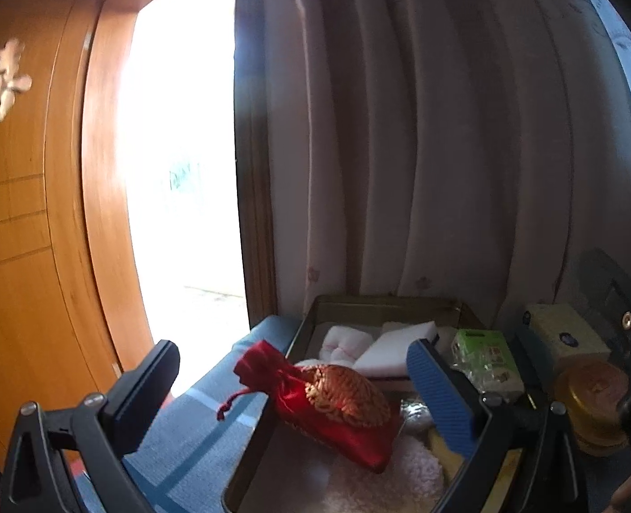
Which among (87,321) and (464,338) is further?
(87,321)

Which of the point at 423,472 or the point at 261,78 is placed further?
the point at 261,78

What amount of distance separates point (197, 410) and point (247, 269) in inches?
10.23

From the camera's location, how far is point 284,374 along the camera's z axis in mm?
157

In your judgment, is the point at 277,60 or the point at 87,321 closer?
the point at 277,60

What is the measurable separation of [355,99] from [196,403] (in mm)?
346

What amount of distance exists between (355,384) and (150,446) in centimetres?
16.9

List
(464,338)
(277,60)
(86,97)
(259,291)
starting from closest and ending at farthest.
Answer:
(464,338), (277,60), (259,291), (86,97)

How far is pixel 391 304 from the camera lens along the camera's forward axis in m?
0.325

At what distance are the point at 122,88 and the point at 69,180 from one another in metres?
0.441

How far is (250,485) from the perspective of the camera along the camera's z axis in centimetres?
12.1

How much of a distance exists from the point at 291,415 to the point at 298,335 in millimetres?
117

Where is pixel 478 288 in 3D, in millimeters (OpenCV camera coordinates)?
(203, 38, 294)

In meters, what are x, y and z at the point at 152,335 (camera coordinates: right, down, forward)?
(-0.702, 0.342, 1.003)

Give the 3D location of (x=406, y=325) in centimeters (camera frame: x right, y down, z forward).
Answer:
(11.5, 8.4, 32.2)

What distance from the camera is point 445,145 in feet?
0.791

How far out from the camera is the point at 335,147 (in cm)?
27.8

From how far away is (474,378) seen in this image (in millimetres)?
150

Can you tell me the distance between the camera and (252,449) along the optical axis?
0.127m

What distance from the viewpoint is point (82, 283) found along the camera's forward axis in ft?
2.228

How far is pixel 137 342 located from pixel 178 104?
912mm

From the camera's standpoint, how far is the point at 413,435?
5.20 inches

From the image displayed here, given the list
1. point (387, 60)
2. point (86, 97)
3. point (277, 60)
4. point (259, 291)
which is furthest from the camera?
point (86, 97)
